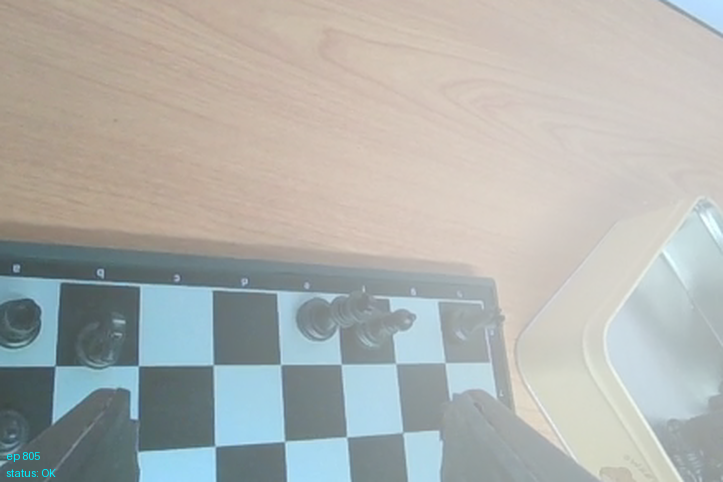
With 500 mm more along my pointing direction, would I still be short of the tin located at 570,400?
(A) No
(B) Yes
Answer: A
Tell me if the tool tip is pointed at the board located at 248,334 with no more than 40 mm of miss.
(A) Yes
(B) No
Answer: B
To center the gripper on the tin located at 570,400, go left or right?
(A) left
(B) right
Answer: B
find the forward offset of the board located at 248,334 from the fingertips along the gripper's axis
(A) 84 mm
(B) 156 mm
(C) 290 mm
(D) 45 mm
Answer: B
